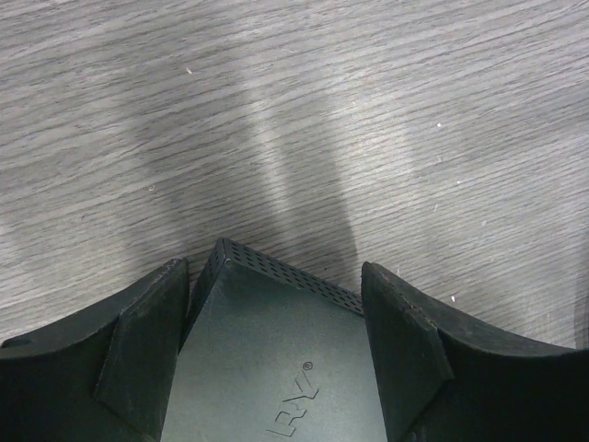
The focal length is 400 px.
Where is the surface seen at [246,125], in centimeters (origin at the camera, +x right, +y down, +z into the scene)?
(-1.7, -3.4, 14.1)

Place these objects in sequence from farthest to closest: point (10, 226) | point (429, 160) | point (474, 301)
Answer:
point (474, 301) > point (429, 160) > point (10, 226)

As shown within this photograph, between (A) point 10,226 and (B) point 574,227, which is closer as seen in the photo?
(A) point 10,226

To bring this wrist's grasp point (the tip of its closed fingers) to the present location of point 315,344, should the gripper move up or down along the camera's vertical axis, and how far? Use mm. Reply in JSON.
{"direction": "down", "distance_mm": 25}

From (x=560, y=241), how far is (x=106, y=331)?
0.636 feet

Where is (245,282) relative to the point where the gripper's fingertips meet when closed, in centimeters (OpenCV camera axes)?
(-0.9, 0.1, -1.9)

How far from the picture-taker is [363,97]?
0.15m

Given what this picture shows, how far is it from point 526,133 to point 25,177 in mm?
191

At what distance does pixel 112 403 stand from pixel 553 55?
193 mm

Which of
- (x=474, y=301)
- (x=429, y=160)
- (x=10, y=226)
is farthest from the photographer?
(x=474, y=301)

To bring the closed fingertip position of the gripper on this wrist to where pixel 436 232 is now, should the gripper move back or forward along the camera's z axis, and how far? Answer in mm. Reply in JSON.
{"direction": "forward", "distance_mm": 21}

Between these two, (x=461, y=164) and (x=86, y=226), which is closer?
(x=86, y=226)

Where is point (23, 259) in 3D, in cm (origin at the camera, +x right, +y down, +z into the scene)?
(-9.5, 1.3, 13.5)

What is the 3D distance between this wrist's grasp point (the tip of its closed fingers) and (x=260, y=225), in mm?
18

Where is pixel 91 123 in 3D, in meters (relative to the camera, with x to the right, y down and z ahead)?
(-0.067, -0.032, 0.129)

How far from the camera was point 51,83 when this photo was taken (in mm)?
123

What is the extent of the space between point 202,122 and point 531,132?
0.13 metres

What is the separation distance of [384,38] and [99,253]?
0.13 metres

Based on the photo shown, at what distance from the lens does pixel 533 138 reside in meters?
0.17

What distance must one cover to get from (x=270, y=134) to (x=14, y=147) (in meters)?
0.09

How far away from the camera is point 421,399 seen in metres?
0.09

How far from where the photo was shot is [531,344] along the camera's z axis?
74mm

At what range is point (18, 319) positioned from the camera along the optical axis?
139mm

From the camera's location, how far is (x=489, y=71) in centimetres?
15.6

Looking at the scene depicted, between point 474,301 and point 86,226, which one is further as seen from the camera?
point 474,301

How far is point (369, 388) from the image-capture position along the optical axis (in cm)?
15.2

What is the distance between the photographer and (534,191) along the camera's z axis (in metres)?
0.18
